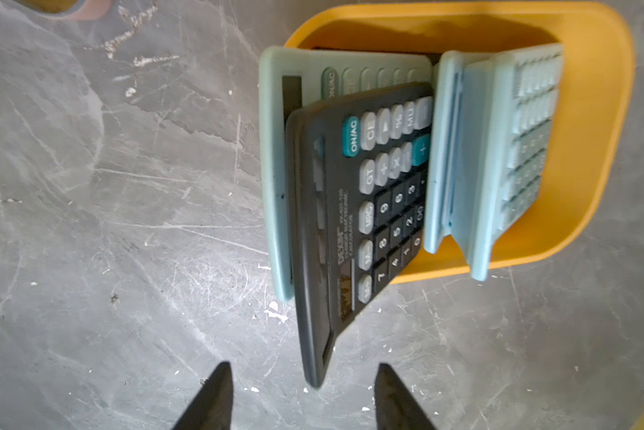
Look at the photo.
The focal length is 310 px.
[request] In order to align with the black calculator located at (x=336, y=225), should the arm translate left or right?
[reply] Right!
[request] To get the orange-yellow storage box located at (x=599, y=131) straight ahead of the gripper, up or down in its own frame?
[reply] Go up.
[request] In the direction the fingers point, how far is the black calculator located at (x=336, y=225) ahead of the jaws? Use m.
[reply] That'd be 0.062 meters.
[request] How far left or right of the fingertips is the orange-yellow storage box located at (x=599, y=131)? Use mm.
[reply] Estimate: 219 millimeters to the right.
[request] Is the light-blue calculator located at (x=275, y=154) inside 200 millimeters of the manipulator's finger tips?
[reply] yes
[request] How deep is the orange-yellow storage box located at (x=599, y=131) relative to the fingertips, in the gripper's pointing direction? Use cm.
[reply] It's 15.9 centimeters.
